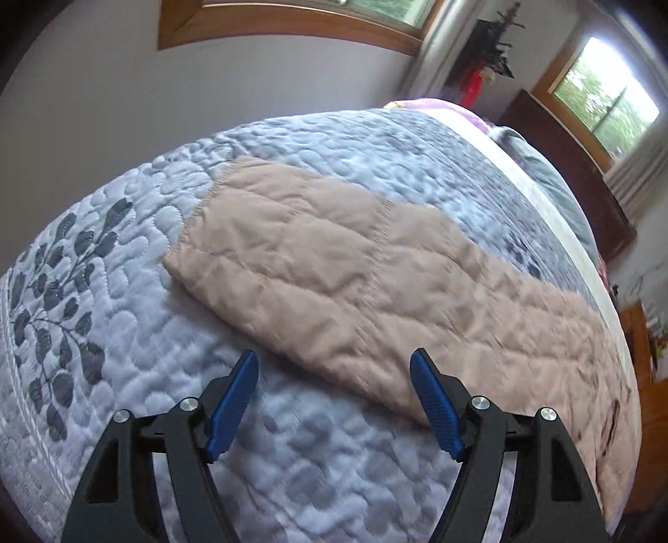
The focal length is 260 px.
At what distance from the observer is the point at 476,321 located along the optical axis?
180 mm

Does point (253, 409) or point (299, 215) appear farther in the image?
point (299, 215)

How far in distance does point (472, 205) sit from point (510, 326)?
14.6 cm

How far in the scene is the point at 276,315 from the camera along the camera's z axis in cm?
13.6

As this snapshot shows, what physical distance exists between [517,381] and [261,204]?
9.75 inches

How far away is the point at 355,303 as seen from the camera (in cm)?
15.2

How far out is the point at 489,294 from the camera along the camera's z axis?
198 mm

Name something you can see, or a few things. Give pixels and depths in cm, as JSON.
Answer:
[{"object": "bedspread", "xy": [125, 334], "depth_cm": 10.7}]

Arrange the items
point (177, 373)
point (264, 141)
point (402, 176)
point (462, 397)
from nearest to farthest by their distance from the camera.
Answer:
point (462, 397), point (177, 373), point (264, 141), point (402, 176)

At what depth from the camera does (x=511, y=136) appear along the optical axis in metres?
0.606

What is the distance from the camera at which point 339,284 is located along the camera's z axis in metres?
0.152

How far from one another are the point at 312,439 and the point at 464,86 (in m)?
2.248

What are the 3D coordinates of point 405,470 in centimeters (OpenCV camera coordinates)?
(4.3, 11.0, 11.7)

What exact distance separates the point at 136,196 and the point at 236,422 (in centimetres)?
18.9

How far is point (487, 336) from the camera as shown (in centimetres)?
17.7

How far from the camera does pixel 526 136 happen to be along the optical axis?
1.579 meters

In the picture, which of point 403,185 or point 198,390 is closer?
point 198,390

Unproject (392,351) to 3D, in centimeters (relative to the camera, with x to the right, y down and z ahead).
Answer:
(3.5, 4.0, 14.3)
